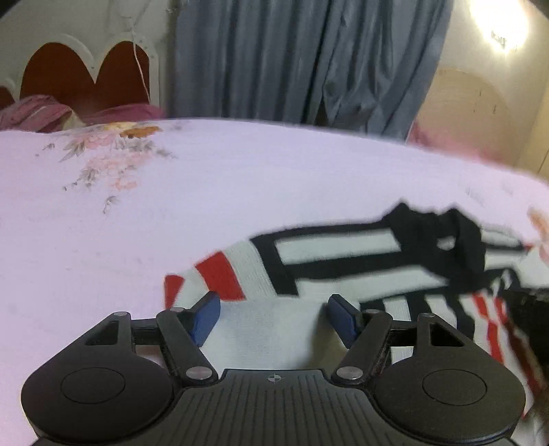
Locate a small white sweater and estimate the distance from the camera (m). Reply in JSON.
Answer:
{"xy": [343, 261], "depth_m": 0.186}

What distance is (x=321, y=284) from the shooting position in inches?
6.54

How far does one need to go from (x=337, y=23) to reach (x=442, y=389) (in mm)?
1504

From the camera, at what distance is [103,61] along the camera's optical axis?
0.921 meters

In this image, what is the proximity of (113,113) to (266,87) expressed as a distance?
0.870 metres

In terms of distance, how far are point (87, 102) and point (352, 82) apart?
5.051 feet

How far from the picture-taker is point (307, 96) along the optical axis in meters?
1.291

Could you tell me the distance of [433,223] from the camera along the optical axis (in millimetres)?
242

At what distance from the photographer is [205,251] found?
0.579ft

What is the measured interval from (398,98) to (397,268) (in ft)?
4.914

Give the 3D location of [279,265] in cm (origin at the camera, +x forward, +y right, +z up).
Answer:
(17.1, 0.3, -1.9)

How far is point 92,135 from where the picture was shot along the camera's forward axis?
28.0 centimetres

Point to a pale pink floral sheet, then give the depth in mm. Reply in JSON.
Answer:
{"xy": [137, 206], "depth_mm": 201}

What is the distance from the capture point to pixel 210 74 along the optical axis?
3.672ft

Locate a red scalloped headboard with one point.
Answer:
[79,75]

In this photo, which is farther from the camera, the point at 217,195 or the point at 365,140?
the point at 365,140

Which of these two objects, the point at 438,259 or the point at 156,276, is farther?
the point at 438,259

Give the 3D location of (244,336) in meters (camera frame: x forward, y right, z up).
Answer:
(0.130, -0.016, -0.053)

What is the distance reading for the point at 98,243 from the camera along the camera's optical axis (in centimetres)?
16.5

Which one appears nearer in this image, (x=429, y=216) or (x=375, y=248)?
(x=375, y=248)
